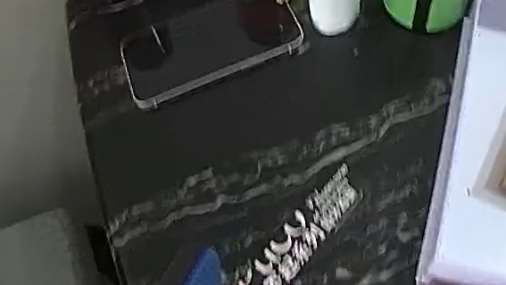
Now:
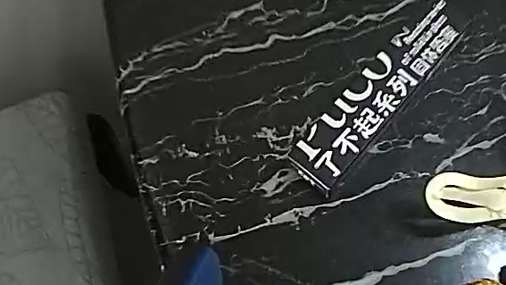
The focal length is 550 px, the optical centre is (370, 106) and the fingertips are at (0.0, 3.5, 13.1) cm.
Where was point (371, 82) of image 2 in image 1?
[289, 236]
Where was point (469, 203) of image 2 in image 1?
out of view
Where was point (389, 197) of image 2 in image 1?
out of view
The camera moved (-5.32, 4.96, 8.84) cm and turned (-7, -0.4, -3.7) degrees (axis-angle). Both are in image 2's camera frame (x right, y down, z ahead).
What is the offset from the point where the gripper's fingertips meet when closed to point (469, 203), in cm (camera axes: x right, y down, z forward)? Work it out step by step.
Same point in image 1: out of view, so can't triangulate
Estimated depth: about 23.6 cm
Right of the camera: about 4.4 cm
Down from the camera: about 4.2 cm
Offset = (right, down, depth) - fingertips = (4.4, 4.2, 23.6) - (0.0, 3.5, 13.1) = (4.4, 0.7, 10.5) cm
Is that point where the fingertips would close? no
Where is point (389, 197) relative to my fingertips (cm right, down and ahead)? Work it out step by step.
Same point in image 1: out of view, so can't triangulate
Estimated depth: about 26.1 cm
Right of the camera = (x - centre x) * depth / focal length = (389 - 370) * 26.1 / 550 = 0.9 cm
Down from the camera = (y - centre y) * depth / focal length = (197 - 106) * 26.1 / 550 = 4.3 cm
Offset = (right, down, depth) - fingertips = (0.9, 4.3, 26.1) - (0.0, 3.5, 13.1) = (0.9, 0.8, 13.0) cm
Is that point where the fingertips would close? no
